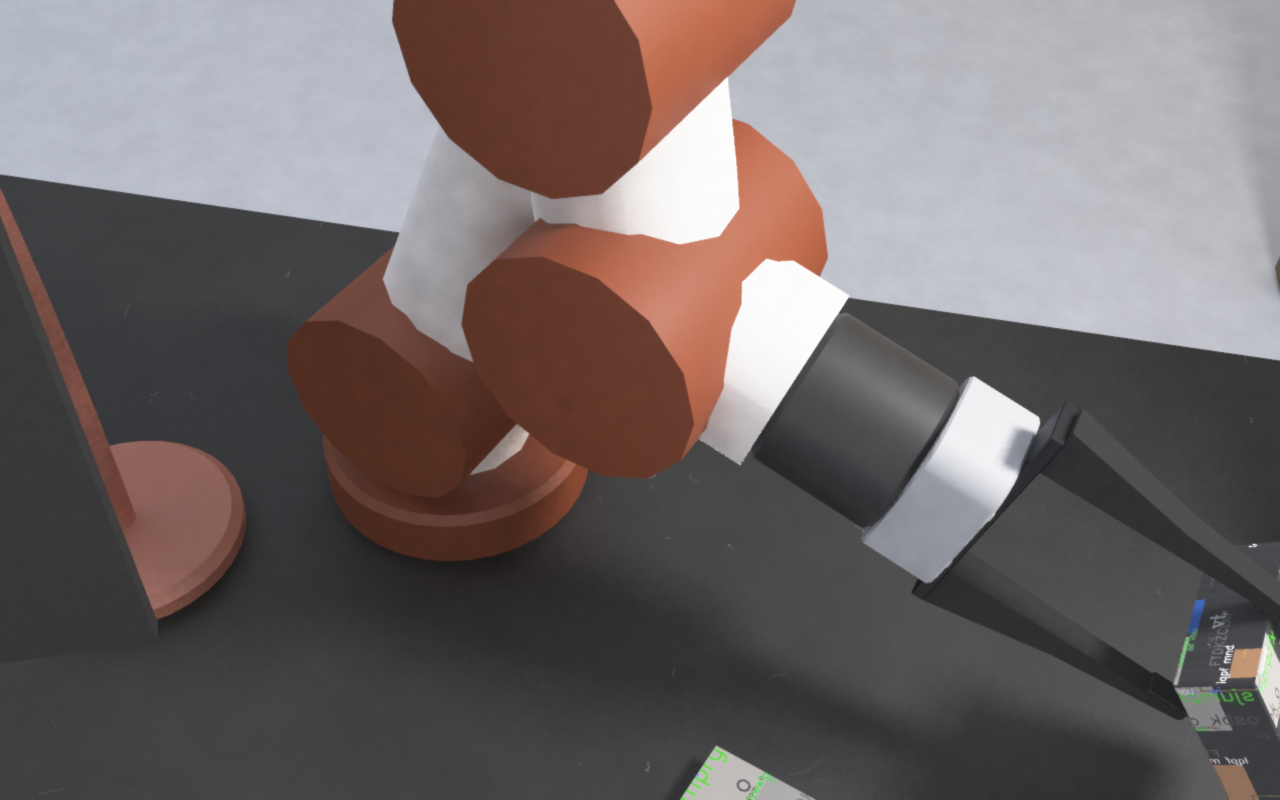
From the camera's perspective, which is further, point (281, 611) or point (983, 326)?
point (983, 326)

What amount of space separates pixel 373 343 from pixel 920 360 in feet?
0.796

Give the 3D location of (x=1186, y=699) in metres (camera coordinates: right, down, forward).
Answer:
(0.203, 0.111, 0.517)

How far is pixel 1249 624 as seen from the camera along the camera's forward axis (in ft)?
1.714

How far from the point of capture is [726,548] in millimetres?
722

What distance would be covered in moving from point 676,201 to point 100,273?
503 millimetres

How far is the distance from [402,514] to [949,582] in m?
0.271

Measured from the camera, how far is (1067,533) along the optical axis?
73.2 centimetres

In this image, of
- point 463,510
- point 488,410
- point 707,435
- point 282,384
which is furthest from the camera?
point 282,384

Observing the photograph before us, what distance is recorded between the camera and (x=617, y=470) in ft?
1.843

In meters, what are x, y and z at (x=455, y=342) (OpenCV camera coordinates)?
(-0.083, -0.026, 0.626)

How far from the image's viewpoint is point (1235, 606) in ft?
1.752

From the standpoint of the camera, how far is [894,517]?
1.786 ft

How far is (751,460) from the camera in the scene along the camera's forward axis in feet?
2.513

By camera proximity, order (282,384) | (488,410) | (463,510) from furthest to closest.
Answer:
(282,384)
(463,510)
(488,410)

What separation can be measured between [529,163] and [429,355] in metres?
0.152

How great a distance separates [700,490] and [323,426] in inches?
7.94

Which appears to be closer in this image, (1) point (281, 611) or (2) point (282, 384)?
(1) point (281, 611)

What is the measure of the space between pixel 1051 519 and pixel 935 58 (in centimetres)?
166.7

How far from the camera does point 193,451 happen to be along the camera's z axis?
2.429ft

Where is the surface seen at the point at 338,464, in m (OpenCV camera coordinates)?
(-0.154, 0.033, 0.712)

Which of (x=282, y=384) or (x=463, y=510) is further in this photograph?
(x=282, y=384)

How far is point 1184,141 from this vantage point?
2.105 metres
